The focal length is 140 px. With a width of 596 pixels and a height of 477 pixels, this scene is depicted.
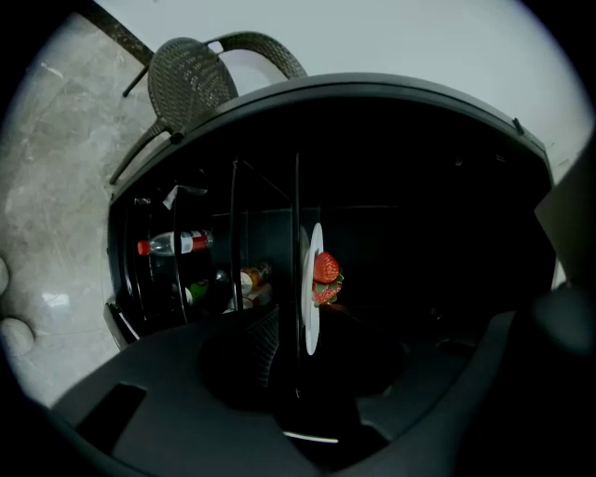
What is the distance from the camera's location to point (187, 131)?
109mm

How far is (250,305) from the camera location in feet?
0.992

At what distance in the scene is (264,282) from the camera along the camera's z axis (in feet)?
1.248

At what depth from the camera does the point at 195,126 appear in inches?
4.15

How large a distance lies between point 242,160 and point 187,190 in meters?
0.138

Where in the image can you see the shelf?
(296, 215)

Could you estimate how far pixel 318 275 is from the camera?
0.462 feet

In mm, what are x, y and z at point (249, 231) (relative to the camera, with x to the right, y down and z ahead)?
(-144, -18, 394)

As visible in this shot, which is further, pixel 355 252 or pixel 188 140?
pixel 355 252

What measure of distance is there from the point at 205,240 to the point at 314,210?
13.44 inches

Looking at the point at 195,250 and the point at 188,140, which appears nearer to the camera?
the point at 188,140

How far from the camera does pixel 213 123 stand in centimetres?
9.8

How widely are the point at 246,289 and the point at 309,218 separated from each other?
0.759ft

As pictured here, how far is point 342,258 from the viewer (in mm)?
339

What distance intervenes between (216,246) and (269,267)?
192 mm

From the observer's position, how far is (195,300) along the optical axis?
0.337m

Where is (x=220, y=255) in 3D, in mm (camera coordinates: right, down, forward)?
(-248, 57, 409)
